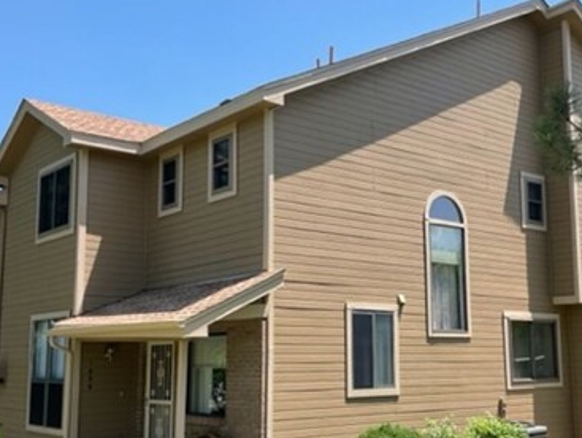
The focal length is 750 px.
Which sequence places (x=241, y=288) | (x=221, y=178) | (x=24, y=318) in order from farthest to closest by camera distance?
(x=24, y=318), (x=221, y=178), (x=241, y=288)

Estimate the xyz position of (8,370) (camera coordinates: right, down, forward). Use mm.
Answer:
(-5725, 3086, 15489)

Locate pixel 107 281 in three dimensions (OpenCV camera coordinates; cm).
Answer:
(-331, 114, 1375)

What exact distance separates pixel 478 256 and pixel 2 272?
395 inches

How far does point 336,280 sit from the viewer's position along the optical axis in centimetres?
1200

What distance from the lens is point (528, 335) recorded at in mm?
14766

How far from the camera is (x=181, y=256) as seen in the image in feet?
43.8

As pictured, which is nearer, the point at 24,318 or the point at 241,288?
the point at 241,288

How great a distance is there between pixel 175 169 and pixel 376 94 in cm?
388

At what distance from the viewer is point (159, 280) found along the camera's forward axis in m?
13.9

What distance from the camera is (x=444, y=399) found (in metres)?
12.9

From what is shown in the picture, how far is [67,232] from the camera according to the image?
13.8m

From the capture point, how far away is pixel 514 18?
51.3 feet

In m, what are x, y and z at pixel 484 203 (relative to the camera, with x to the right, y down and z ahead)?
(3.74, -0.29, 14.42)

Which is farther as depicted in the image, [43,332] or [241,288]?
[43,332]

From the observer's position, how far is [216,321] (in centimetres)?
1091

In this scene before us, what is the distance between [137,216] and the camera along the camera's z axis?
1435 cm

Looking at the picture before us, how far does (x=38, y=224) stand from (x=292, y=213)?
19.6 ft

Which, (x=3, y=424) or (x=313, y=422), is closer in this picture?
(x=313, y=422)

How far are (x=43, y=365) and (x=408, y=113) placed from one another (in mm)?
8212

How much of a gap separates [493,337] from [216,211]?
574 cm

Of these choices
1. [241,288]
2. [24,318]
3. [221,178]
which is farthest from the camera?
[24,318]

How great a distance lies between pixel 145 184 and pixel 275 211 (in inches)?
159
